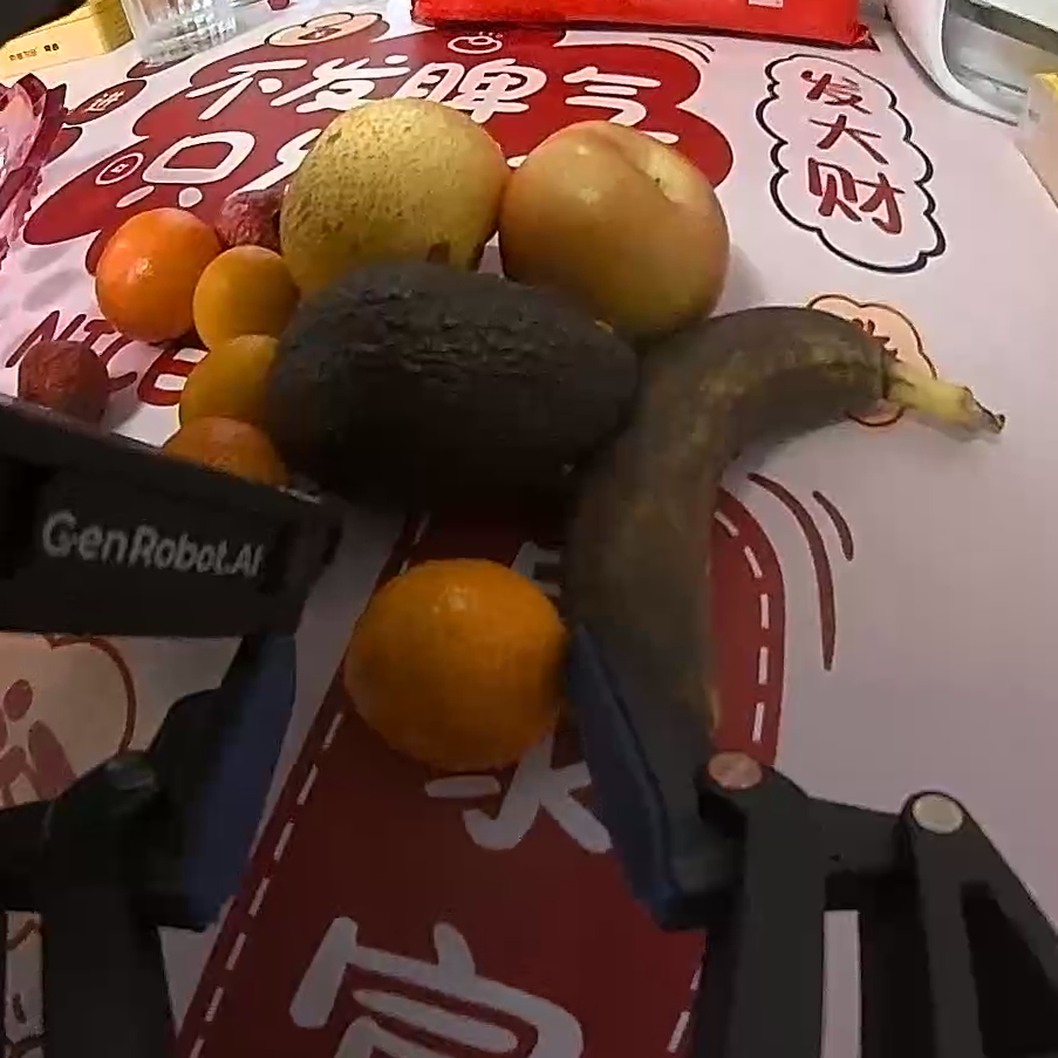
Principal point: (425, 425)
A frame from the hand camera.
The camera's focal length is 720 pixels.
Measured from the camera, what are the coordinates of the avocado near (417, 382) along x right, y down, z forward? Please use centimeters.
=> [-0.3, -1.3, 14.3]
